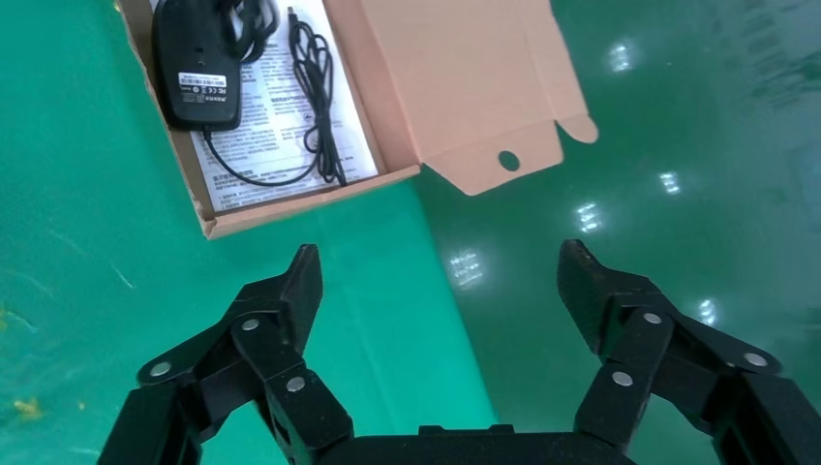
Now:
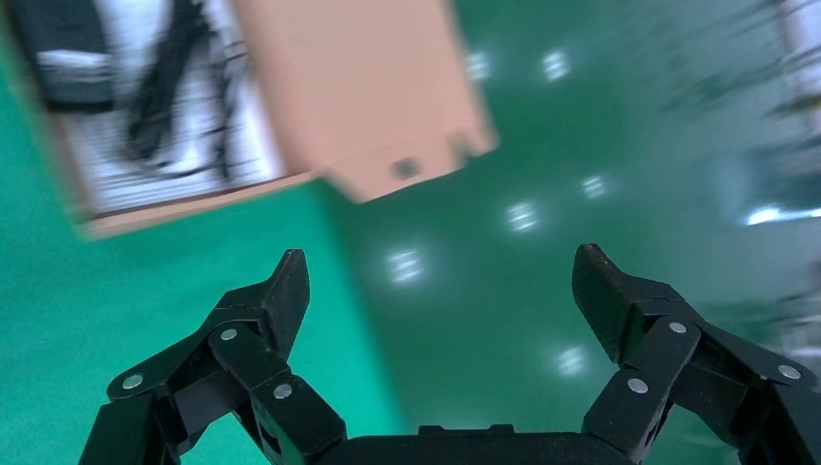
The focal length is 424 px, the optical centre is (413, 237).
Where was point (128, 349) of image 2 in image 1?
hidden
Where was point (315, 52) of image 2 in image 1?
[412, 43]
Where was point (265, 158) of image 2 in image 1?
[362, 156]
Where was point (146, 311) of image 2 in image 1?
hidden
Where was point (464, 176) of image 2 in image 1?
[558, 171]
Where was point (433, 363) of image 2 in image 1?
[535, 372]
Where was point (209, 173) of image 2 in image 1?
[313, 171]
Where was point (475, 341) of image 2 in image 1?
[577, 348]
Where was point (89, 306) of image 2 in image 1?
[206, 308]
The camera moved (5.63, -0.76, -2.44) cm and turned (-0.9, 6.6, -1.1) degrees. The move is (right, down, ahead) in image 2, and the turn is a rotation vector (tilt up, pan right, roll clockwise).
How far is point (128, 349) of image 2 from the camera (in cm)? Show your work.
Same point in image 1: hidden, so can't triangulate
Depth by eye ≈ 32.7 cm
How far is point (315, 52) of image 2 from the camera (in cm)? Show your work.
Same point in image 1: (412, 43)
Lens distortion: small
With the camera's turn undone = (412, 43) rotated by (0.9, -6.6, 1.1) degrees = (367, 33)
Shift in x = 367 − 315 = 52 px
Pixels from centre = 367 − 413 = -46 px
Depth = (focal length × move right − pixels from centre × move ahead) ÷ shift = (424 × 5.63 − (-46) × (-2.44)) ÷ 52 = (2387.12 − 112.24) ÷ 52 = 2274.88 ÷ 52 = 43.7 cm
